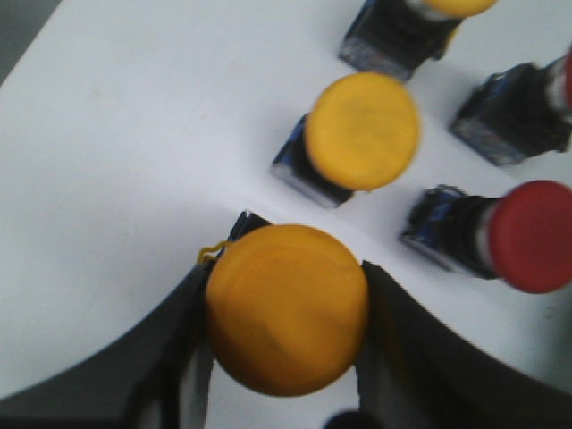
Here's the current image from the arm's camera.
### I'm wondering whether the yellow cap at <362, 125> is less wide than 7.3 cm.
Options: No | Yes
Yes

### What distance is the yellow cap at <362, 125> from the camera at?
Options: 13.8 cm | 8.1 cm
13.8 cm

